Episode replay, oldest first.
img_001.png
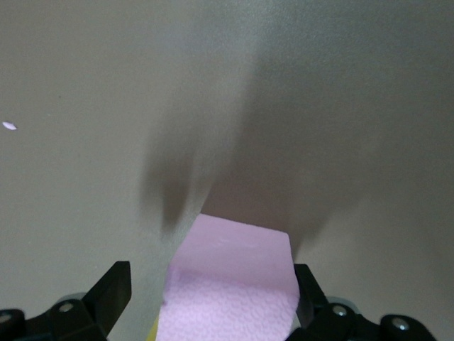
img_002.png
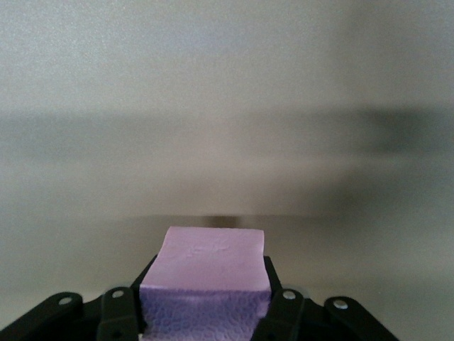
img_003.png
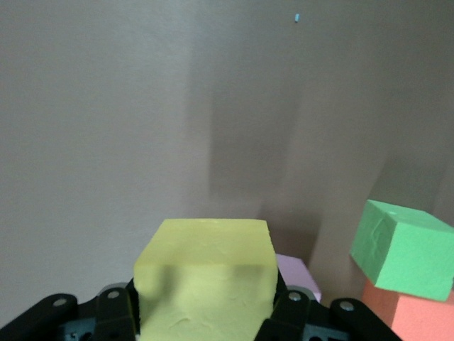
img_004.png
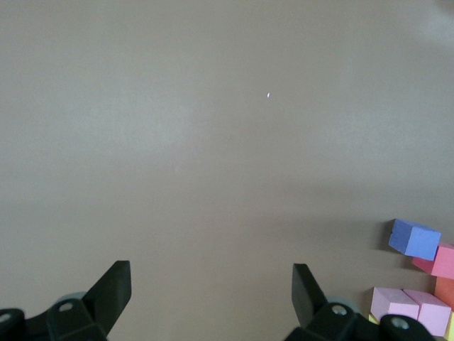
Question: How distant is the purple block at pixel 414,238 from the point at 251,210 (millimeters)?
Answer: approx. 324mm

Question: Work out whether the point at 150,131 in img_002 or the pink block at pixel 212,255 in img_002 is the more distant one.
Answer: the point at 150,131 in img_002

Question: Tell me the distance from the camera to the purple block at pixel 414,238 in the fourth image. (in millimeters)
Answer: approx. 532mm

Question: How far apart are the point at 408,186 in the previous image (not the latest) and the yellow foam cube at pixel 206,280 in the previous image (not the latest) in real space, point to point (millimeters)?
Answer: approx. 248mm

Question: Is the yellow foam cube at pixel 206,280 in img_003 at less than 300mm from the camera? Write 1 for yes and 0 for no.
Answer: 1

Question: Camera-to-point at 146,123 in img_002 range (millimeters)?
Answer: approx. 182mm

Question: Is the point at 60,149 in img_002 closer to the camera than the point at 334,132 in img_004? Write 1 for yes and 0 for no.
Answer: 1

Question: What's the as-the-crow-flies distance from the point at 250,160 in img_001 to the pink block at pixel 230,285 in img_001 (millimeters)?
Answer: approx. 78mm

